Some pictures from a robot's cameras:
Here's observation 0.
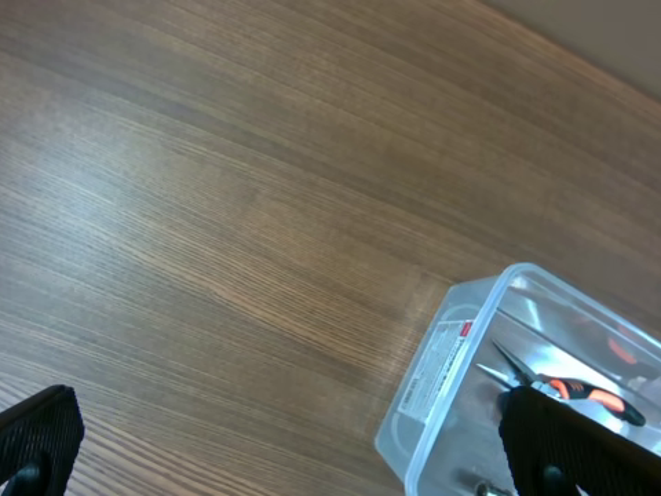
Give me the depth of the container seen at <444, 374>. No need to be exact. Approximately 32 centimeters
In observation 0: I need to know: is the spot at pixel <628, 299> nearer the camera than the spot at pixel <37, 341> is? No
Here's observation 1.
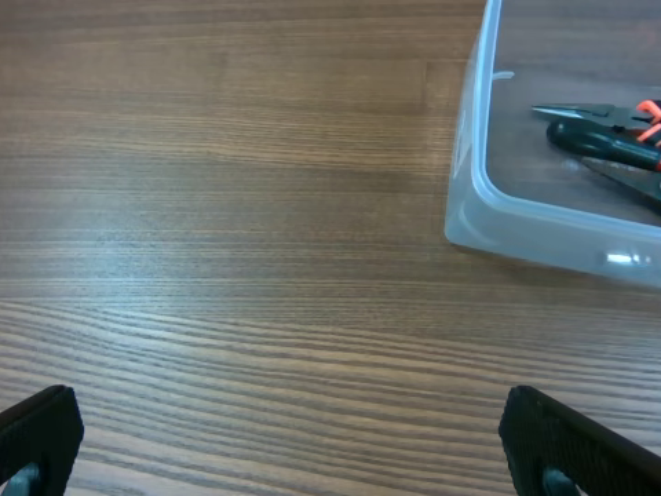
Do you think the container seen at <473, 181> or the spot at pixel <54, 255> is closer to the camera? The container seen at <473, 181>
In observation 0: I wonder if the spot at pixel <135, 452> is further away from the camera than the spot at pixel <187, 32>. No
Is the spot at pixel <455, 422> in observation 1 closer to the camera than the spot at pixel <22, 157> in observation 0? Yes
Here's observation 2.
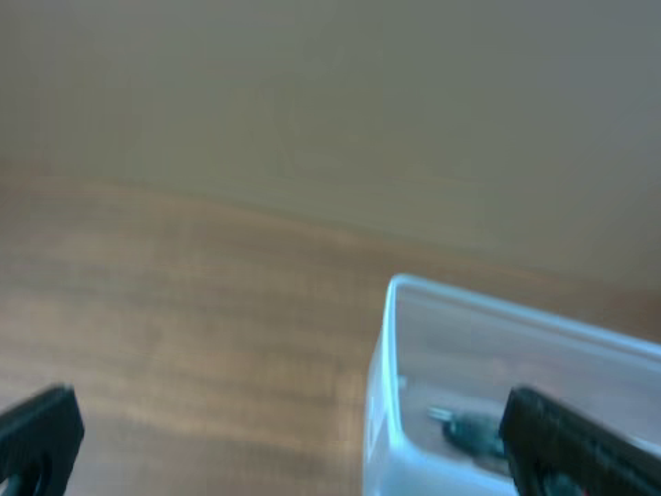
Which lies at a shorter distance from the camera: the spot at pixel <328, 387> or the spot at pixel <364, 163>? The spot at pixel <328, 387>
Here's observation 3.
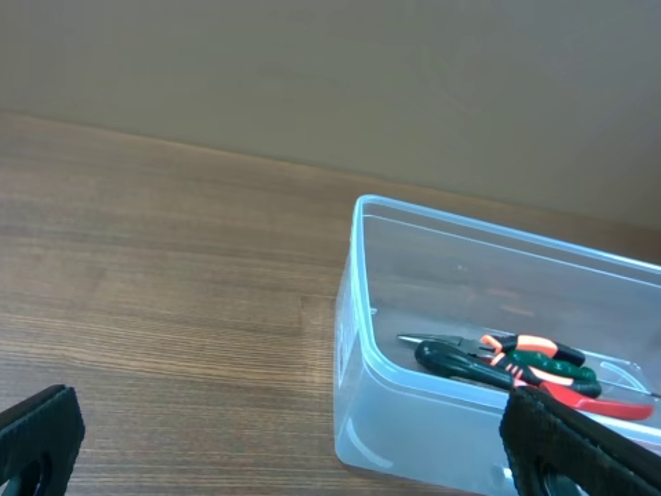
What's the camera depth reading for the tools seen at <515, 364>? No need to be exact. Approximately 37 centimeters
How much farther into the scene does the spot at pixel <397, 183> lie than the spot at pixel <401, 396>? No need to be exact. Approximately 44 centimeters
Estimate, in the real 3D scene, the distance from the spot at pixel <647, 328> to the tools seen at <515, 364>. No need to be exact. Approximately 14 centimeters
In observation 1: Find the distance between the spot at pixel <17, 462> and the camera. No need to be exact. Approximately 7 centimeters
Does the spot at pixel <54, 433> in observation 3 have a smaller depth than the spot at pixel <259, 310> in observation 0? Yes
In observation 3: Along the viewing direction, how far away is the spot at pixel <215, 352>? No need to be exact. Approximately 31 centimeters
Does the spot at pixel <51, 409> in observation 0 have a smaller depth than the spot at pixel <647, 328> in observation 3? Yes
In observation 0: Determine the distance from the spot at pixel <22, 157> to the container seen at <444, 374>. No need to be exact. Approximately 37 centimeters
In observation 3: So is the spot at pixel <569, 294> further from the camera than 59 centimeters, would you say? No
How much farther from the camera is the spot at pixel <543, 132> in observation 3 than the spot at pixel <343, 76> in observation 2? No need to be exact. 9 centimeters
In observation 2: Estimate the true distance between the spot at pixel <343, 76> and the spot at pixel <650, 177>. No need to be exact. Approximately 46 centimeters
